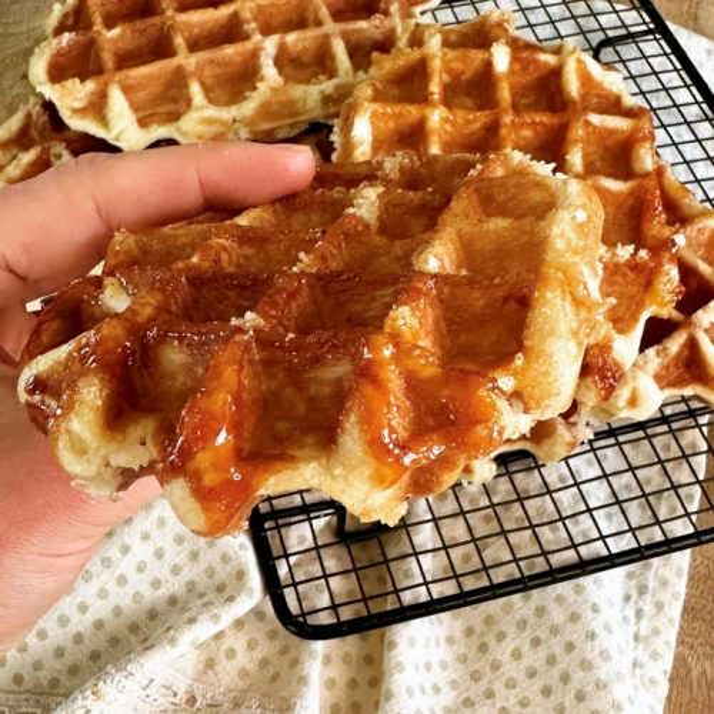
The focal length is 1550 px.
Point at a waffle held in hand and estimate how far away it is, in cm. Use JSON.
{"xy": [327, 340], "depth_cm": 31.0}
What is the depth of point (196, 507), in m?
0.292
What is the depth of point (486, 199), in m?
0.358
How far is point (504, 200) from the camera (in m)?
0.355
